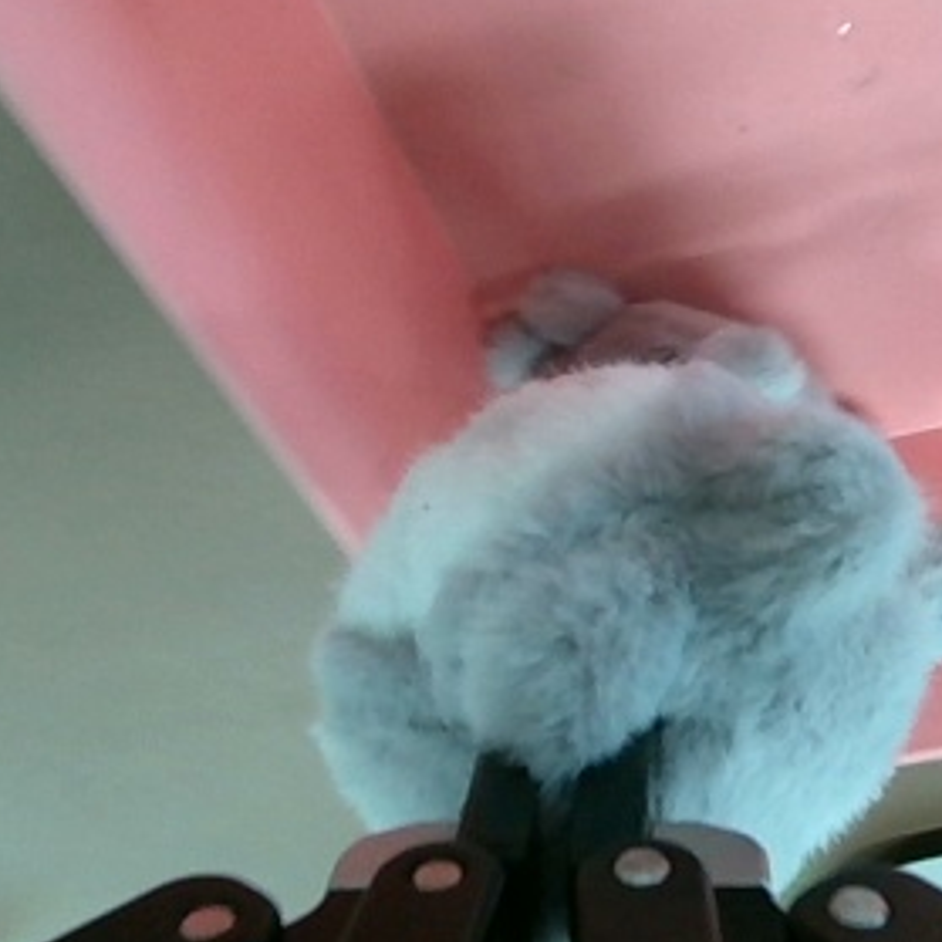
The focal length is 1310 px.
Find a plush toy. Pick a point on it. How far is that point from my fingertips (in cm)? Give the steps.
Where the fingertips would meet: at (569, 761), depth ≈ 16.4 cm
Plush toy: at (660, 535), depth ≈ 15.1 cm
Forward = object depth - fingertip depth = 15.1 - 16.4 = -1.3 cm
Right of the fingertips ≈ 1.1 cm
Down from the fingertips ≈ -3.1 cm
Total distance = √(forward² + right² + down²) = √((-1.3)² + 1.1² + (-3.1)²) = 3.5 cm
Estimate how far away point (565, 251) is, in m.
0.345
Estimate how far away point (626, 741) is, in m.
0.142
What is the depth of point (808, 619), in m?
0.152
